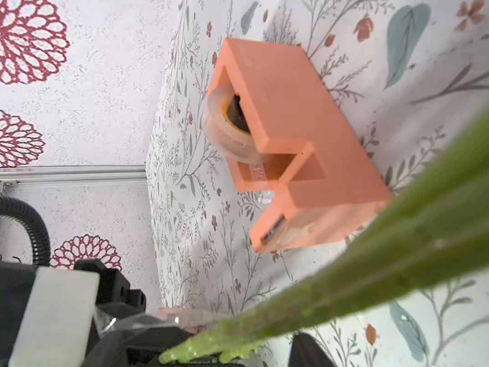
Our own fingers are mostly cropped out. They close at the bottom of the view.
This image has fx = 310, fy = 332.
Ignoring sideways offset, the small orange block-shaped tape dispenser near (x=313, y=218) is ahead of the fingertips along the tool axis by 0.053m.
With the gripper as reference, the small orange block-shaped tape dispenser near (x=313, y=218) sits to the right.
